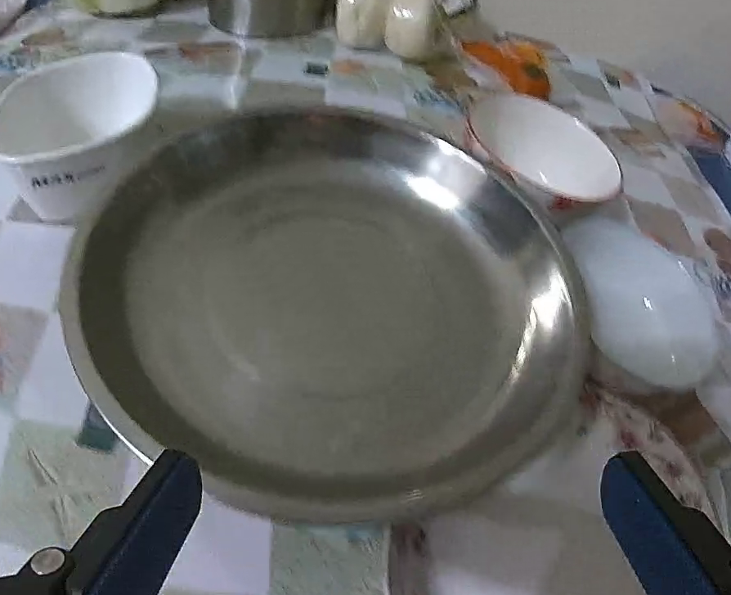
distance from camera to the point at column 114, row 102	29.7 centimeters
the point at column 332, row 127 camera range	28.2 centimeters
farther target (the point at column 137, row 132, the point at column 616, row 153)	the point at column 616, row 153
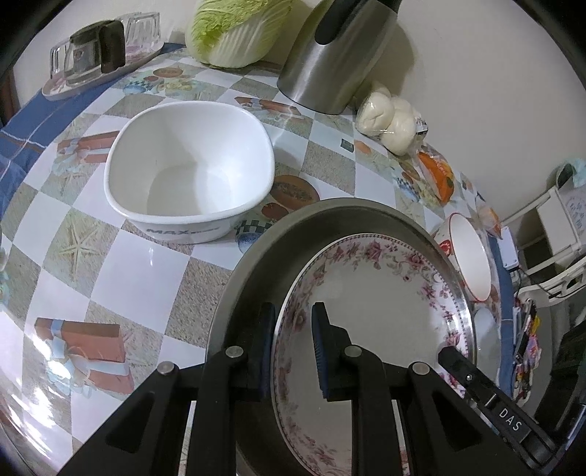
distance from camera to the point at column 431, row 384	5.6 centimeters
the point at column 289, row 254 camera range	12.4 centimeters
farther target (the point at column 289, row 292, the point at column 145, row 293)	the point at column 145, row 293
